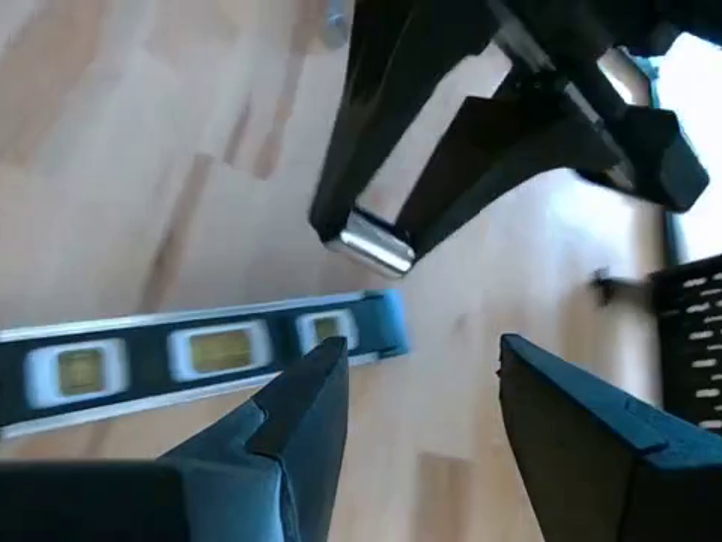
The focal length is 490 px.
1. What distance separates the point at (504, 435) from the camera?
332 millimetres
2. Depth estimate for the point at (609, 265), please.
466 millimetres
3. quick check: the point at (42, 86) or the point at (492, 416) closer to cam?
the point at (42, 86)
4. depth of the point at (537, 63)
148 millimetres
